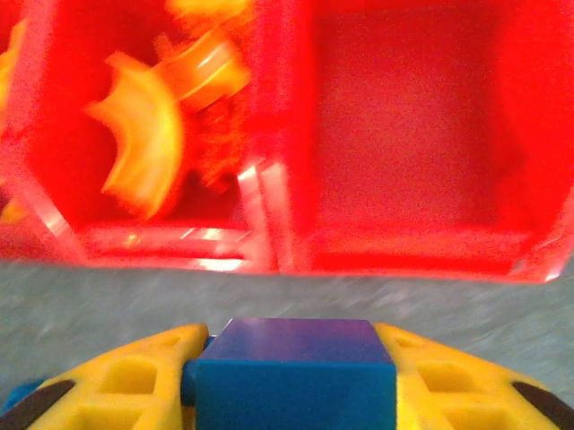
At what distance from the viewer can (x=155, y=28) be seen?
23.2 centimetres

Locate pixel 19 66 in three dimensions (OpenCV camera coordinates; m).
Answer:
(-0.131, -0.070, 0.168)

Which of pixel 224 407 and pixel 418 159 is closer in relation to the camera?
pixel 224 407

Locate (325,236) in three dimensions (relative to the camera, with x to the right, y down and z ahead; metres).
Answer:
(0.015, 0.011, 0.156)

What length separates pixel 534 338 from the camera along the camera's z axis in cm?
17.5

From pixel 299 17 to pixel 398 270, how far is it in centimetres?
12.3

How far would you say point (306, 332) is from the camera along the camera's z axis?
8.5cm

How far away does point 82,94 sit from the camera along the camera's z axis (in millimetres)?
187

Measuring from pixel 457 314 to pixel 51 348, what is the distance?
24.6 cm

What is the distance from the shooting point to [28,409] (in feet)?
0.183

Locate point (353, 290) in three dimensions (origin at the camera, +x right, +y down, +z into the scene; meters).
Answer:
(0.035, 0.044, 0.195)

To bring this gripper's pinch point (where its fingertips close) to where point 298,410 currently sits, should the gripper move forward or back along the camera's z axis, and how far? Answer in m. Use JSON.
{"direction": "back", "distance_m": 0.028}

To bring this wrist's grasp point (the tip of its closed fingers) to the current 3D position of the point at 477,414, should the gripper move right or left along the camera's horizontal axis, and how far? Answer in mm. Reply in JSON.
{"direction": "right", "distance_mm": 30}

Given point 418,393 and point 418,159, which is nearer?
point 418,393

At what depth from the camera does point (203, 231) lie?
0.169m

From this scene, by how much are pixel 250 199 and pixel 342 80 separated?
11.8cm

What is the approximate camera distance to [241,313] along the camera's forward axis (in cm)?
20.4

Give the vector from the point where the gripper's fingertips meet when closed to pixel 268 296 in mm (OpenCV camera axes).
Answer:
(-13, 14, 110)

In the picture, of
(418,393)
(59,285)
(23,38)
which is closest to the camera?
(418,393)

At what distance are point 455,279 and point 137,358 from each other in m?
0.166

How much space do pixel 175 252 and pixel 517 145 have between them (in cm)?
17.4

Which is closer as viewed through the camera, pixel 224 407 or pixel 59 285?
pixel 224 407

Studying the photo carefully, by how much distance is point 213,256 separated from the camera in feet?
0.580

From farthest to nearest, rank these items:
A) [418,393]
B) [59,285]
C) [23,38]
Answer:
[59,285]
[23,38]
[418,393]

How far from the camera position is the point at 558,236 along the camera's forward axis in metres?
0.135

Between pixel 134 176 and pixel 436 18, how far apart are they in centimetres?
20.3

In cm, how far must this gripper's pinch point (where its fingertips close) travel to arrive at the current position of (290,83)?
9.8
